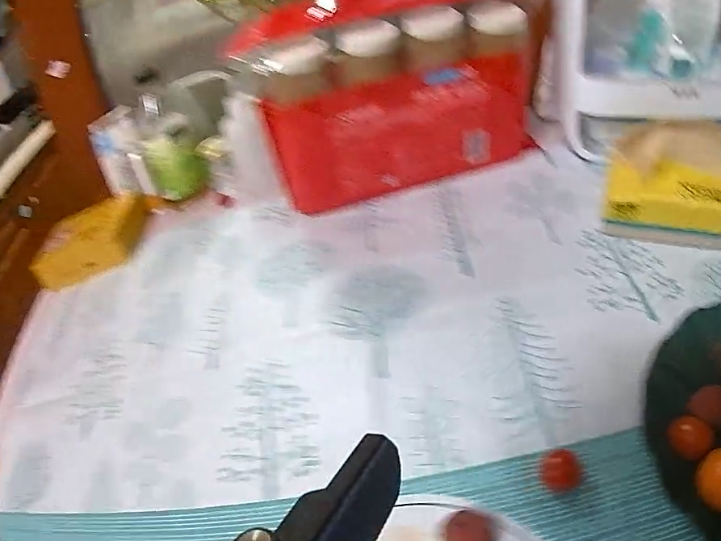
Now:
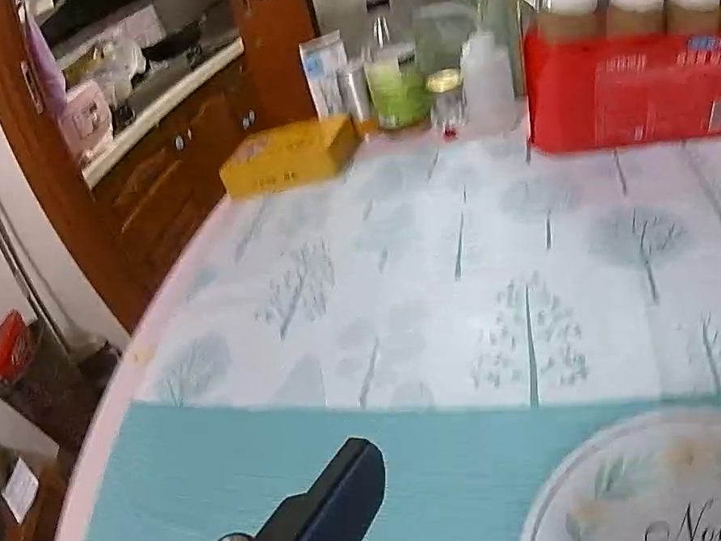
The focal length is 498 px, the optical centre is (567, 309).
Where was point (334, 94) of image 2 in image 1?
[125, 171]
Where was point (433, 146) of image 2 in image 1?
[210, 216]
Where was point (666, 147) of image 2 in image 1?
[424, 189]
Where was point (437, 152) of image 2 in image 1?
[212, 223]
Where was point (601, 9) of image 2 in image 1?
[329, 62]
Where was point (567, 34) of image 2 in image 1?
[297, 95]
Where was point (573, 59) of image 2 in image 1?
[305, 120]
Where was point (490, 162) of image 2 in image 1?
[254, 230]
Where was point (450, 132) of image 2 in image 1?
[225, 200]
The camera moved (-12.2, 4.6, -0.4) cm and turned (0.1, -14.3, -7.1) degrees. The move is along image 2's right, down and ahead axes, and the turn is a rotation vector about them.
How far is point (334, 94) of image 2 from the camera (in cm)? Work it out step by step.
In image 1: (125, 171)
Lens distortion: too large to triangulate
Depth by eye ≈ 58.9 cm
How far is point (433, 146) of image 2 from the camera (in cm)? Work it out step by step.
In image 1: (210, 216)
Lens distortion: too large to triangulate
Depth by eye ≈ 58.5 cm
